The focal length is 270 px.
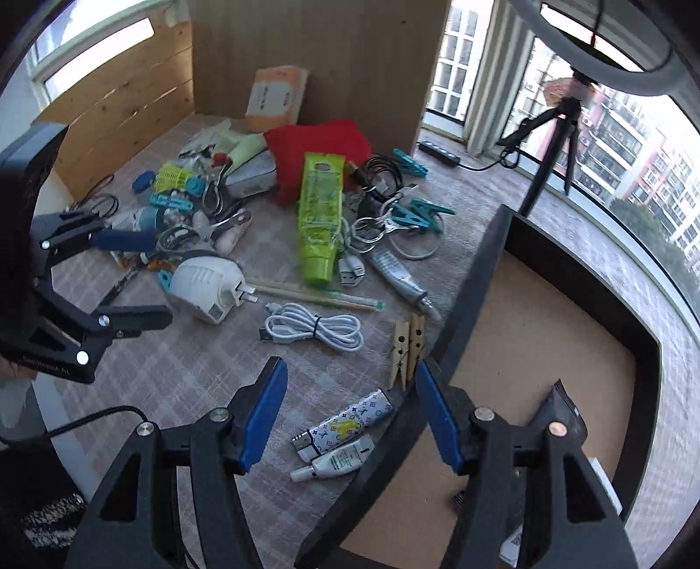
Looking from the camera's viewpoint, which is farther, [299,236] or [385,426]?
[299,236]

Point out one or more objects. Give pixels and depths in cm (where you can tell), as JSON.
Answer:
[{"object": "dark container", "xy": [477, 280], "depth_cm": 19.1}, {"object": "green tube", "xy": [322, 215], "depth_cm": 25.5}, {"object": "white plug adapter", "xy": [206, 289], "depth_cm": 19.5}, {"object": "tripod", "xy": [551, 145], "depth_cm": 22.2}, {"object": "dark packet", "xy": [565, 412], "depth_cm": 17.8}, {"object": "coiled white cable", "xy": [315, 331]}]

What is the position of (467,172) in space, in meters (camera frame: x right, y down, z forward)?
(0.176, -0.179, 0.346)

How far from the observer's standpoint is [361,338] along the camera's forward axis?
0.22 meters

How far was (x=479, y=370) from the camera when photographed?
0.21 m

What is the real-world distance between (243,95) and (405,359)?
1.716 ft

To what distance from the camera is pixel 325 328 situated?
226mm

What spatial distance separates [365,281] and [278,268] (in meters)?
0.09

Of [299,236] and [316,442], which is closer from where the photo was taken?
[316,442]

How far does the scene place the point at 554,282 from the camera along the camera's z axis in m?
0.25

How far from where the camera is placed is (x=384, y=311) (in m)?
0.24

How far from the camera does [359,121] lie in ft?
1.08

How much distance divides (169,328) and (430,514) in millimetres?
295

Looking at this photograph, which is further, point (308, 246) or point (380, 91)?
point (380, 91)

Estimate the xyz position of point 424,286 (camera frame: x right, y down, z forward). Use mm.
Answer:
(73, -6, 254)

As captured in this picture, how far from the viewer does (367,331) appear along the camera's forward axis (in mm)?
233

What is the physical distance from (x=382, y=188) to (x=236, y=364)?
256 millimetres

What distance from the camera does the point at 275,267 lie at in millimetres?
262
